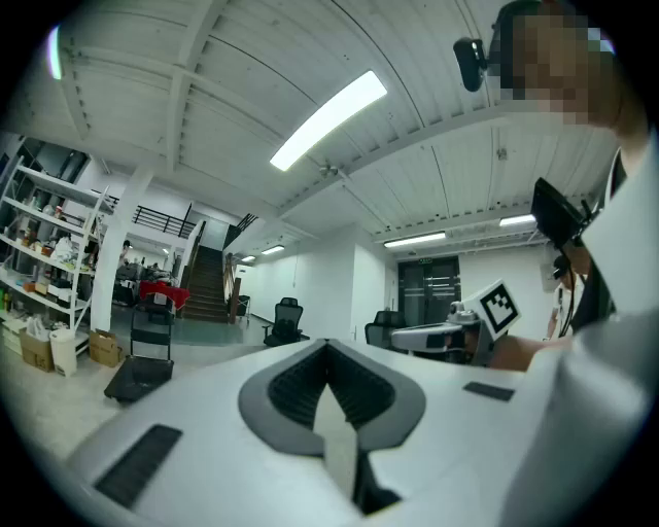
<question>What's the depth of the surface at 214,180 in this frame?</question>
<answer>Roughly 2025 mm.</answer>
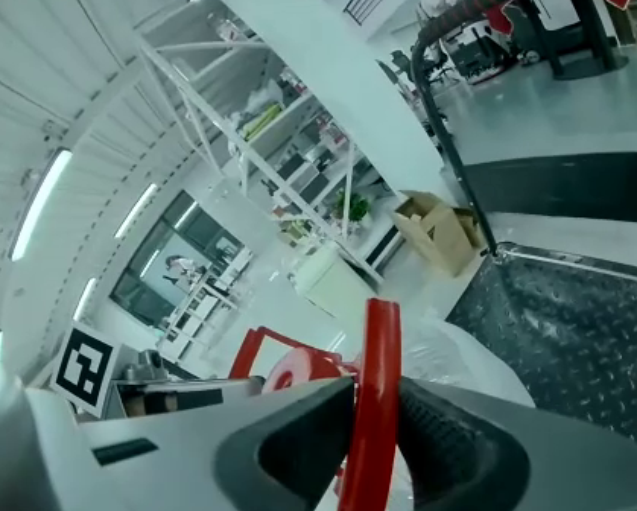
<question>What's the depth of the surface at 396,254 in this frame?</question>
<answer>Roughly 1387 mm.</answer>
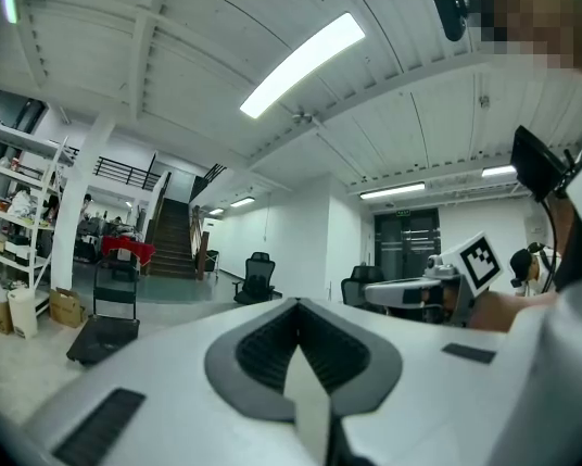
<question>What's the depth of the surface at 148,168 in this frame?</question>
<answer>Roughly 6019 mm.</answer>
